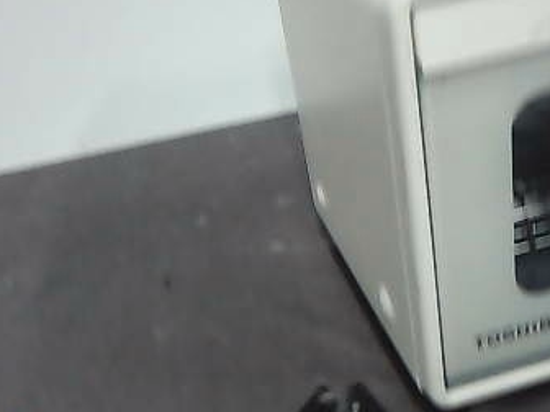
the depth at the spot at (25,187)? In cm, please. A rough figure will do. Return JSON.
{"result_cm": 67}
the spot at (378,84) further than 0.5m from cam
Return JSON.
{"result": false}
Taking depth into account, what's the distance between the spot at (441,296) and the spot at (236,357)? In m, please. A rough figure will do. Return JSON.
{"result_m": 0.15}
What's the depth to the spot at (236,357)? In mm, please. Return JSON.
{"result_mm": 400}
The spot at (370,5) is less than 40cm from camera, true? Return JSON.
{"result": true}
